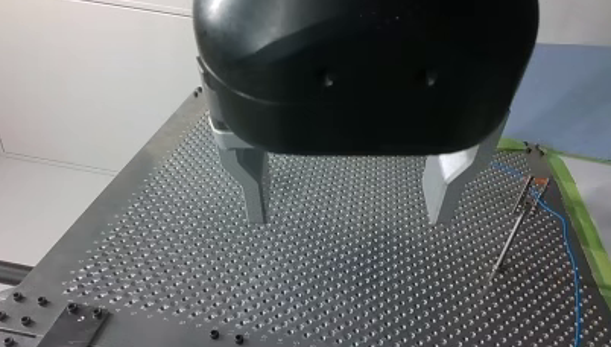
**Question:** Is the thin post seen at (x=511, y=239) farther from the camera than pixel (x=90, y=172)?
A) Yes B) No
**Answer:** B) No

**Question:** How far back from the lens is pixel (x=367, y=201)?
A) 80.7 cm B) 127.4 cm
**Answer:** A) 80.7 cm

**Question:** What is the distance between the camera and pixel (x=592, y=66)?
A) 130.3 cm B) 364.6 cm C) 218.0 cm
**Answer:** A) 130.3 cm

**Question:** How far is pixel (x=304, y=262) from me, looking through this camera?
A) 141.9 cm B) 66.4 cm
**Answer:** B) 66.4 cm

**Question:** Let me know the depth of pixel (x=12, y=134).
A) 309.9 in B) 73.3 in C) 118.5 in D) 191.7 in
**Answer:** B) 73.3 in

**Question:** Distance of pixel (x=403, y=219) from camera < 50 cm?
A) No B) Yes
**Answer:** A) No

